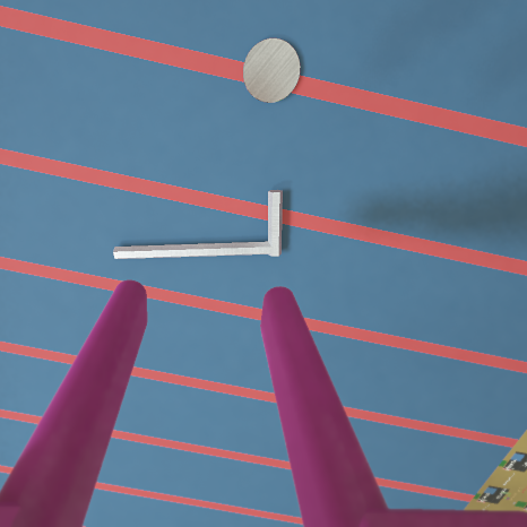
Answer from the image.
<question>Does the coin lie left or right of the jaws?</question>
<answer>Right.</answer>
<question>Q: lateral offset of the hex key from the end effector's fingertips.</question>
<answer>Right 0.5 centimeters.</answer>
<question>How far must the end effector move forward until its tips are level with the hex key?</question>
<answer>7.1 centimeters.</answer>
<question>In this camera frame, is the coin above or below where the gripper is pointing, i.e. should it move up or down?</question>
<answer>Up.</answer>
<question>Distance from the jaw tips to the coin along the approach axis?</question>
<answer>7.4 centimeters.</answer>
